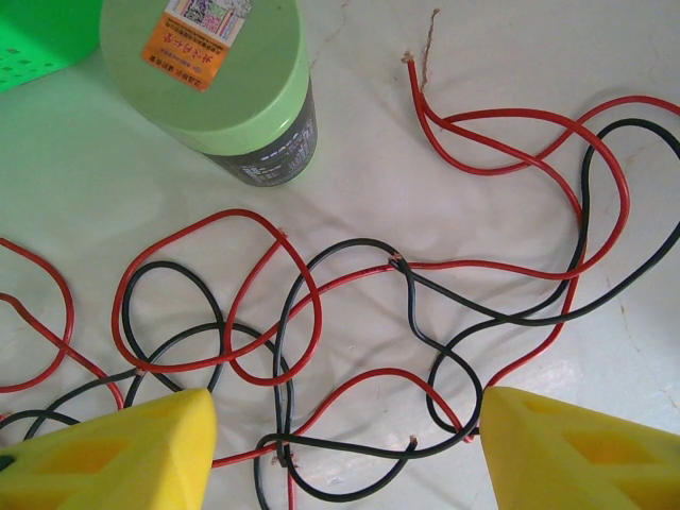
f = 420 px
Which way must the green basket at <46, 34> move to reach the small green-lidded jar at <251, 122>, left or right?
Right.
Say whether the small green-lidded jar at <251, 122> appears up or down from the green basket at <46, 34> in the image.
Down.
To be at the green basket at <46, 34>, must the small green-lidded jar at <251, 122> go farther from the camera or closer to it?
Farther.
